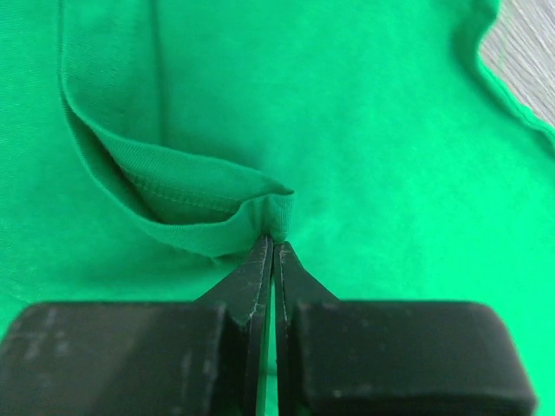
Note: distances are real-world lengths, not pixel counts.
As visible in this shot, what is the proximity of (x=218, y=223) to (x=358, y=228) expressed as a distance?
0.275 ft

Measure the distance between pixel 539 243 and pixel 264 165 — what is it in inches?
8.50

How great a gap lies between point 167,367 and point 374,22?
7.12 inches

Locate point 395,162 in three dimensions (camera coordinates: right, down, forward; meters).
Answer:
(0.064, -0.025, 0.187)

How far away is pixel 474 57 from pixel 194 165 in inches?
6.51

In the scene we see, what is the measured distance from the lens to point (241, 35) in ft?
0.48

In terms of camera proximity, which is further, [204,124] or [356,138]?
[356,138]

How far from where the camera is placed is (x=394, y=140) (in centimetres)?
18.4

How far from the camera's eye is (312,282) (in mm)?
94

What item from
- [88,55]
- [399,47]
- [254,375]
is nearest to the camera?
[254,375]

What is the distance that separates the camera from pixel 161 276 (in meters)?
0.15

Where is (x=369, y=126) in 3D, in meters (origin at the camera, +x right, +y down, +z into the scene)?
(0.047, -0.042, 0.177)

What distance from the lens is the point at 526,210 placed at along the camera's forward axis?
0.758 feet

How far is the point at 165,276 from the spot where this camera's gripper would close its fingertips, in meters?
0.05

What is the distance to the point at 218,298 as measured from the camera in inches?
3.21

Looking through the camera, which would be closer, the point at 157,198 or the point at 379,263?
the point at 157,198

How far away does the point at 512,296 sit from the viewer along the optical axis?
0.24 metres

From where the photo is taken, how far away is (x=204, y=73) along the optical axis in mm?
145

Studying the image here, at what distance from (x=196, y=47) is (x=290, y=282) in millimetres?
108

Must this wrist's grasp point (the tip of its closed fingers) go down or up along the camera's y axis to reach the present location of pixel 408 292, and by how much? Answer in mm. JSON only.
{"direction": "down", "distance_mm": 34}

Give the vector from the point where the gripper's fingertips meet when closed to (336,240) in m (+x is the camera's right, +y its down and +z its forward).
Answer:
(0.034, 0.000, 0.034)

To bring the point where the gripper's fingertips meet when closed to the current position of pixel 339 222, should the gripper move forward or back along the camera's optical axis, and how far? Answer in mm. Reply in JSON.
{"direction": "forward", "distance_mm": 33}

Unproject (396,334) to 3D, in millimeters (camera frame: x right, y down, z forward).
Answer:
(11, 12, 33)

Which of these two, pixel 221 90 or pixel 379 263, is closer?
pixel 221 90

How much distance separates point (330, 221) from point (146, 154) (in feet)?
0.32

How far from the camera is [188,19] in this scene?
13.9 centimetres

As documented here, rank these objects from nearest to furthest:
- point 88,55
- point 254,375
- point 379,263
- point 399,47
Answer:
point 254,375, point 88,55, point 399,47, point 379,263
